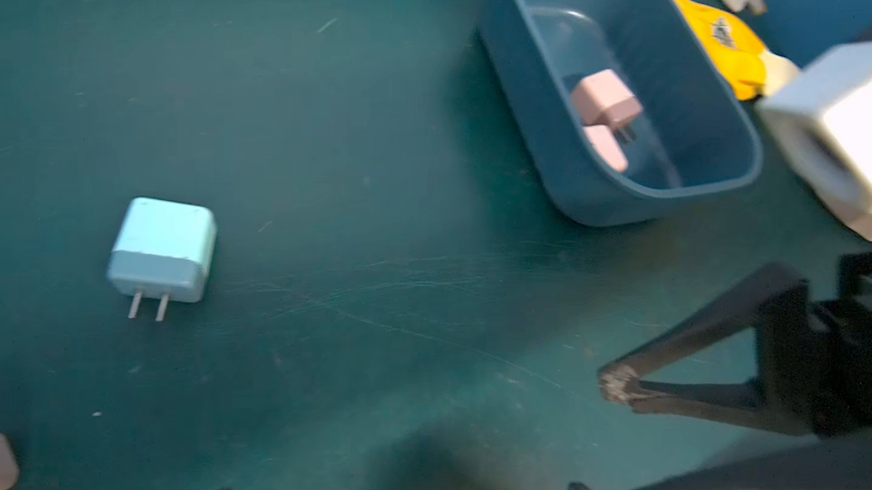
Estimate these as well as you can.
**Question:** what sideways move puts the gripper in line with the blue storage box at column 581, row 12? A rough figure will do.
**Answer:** right 17 cm

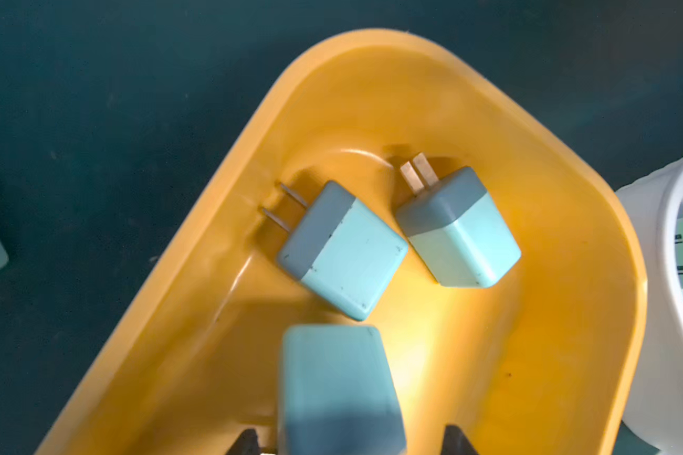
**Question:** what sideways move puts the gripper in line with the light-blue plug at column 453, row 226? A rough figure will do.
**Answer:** right 4 cm

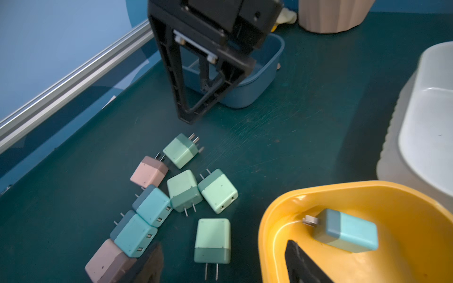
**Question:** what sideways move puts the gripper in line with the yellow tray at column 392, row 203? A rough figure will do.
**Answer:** right 16 cm

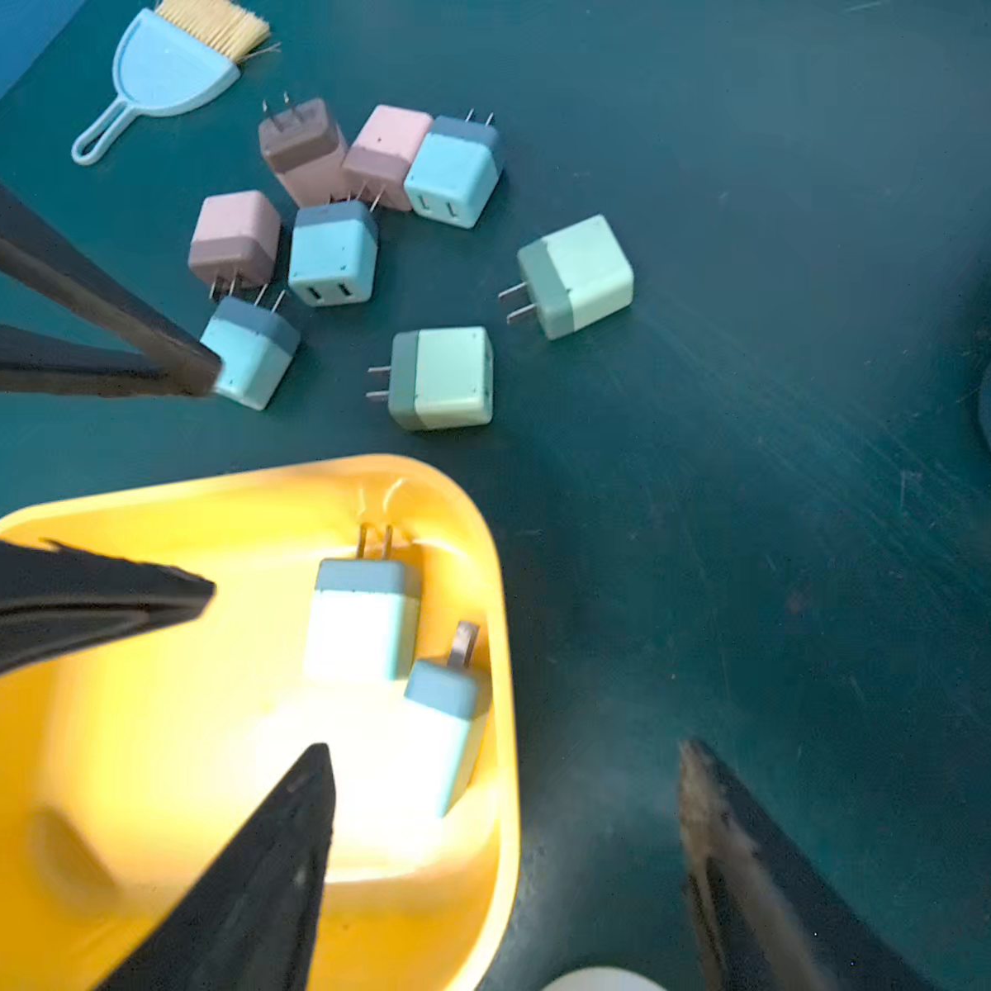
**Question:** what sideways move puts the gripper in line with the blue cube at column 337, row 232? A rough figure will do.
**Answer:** left 9 cm

